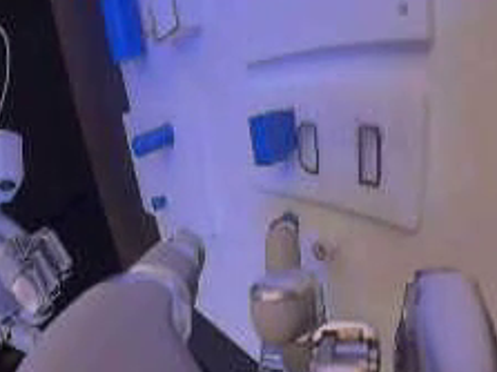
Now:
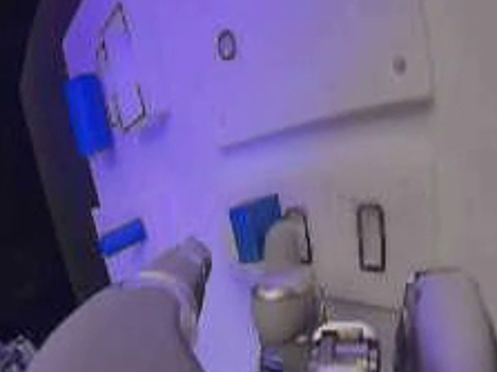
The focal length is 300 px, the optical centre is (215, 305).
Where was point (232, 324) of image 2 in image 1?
[248, 225]
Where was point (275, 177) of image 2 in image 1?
[292, 94]
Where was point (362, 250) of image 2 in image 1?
[361, 165]
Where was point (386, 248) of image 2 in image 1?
[382, 166]
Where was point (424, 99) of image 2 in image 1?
[425, 40]
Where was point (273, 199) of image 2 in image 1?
[289, 113]
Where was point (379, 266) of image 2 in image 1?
[375, 181]
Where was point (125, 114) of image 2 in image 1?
[160, 25]
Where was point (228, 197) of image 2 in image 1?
[250, 107]
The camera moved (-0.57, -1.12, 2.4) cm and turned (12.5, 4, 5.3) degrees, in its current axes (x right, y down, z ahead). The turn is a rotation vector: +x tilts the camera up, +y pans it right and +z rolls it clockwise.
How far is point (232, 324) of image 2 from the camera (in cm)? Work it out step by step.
Match in image 1: (248, 225)
Lens distortion: too large to triangulate
Depth by eye ≈ 21.7 cm
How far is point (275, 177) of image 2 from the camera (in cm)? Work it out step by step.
Match in image 1: (292, 94)
Lens distortion: too large to triangulate
Depth by eye ≈ 14.2 cm
